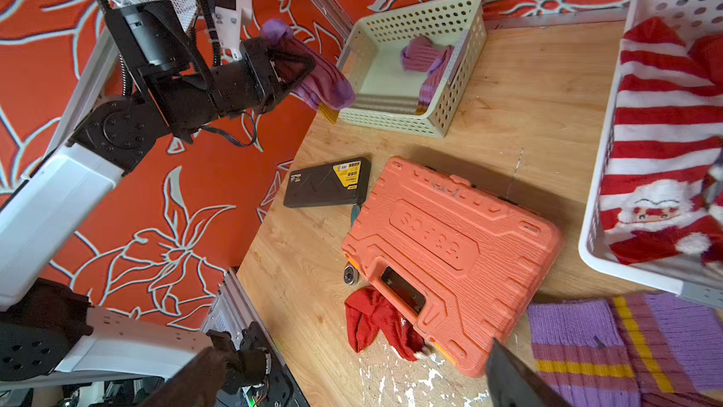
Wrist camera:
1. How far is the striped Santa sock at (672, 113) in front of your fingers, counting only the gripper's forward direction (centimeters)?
20 centimeters
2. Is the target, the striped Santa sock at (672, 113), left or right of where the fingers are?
Right
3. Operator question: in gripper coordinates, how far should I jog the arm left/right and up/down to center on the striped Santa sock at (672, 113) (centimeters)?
Right by 29 centimeters and up by 4 centimeters
